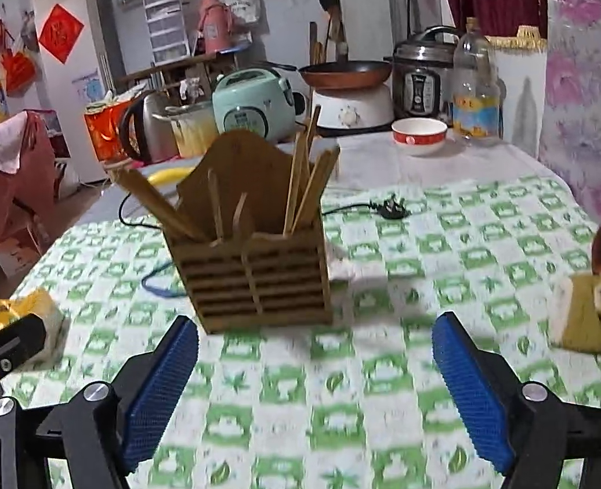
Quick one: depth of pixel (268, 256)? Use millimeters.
Roughly 321 mm

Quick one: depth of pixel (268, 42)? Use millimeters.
Roughly 2122 mm

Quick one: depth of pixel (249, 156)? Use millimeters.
Roughly 330 mm

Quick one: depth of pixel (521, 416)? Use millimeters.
Roughly 67 mm

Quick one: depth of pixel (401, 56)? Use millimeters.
Roughly 839 mm

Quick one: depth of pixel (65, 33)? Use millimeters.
Roughly 1707 mm

